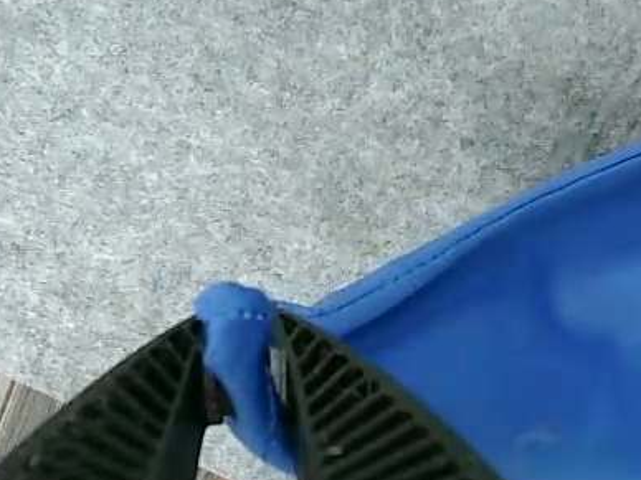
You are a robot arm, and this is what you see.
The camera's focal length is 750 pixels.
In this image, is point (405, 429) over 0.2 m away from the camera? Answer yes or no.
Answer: no
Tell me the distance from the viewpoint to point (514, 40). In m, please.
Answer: 0.231
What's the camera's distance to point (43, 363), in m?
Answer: 0.288
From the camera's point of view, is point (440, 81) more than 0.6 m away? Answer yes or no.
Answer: no
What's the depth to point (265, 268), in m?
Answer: 0.265
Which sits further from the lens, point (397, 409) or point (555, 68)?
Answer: point (555, 68)
